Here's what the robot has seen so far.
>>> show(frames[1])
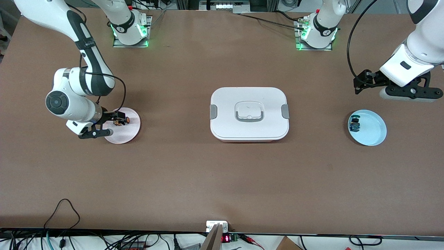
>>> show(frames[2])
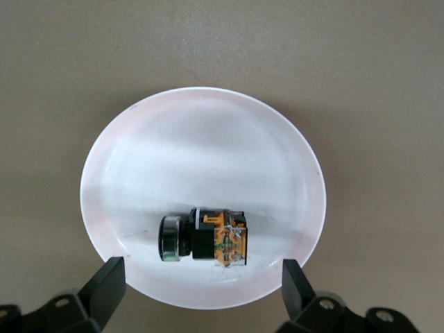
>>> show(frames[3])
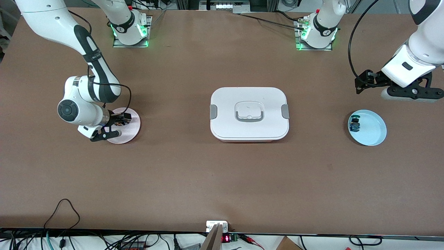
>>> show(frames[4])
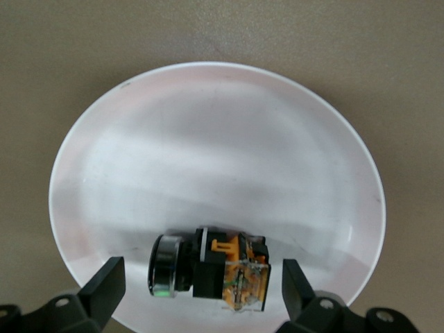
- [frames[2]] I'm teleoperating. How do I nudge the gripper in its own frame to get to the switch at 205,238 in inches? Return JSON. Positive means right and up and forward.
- {"right_in": -0.1, "up_in": 0.1, "forward_in": 1.4}
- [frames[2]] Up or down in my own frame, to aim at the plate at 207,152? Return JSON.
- {"answer": "up"}
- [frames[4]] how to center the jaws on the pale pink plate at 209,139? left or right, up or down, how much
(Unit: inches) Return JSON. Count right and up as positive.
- {"right_in": 0.1, "up_in": 3.0}
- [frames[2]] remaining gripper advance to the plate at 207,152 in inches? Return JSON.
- {"answer_in": 2.0}
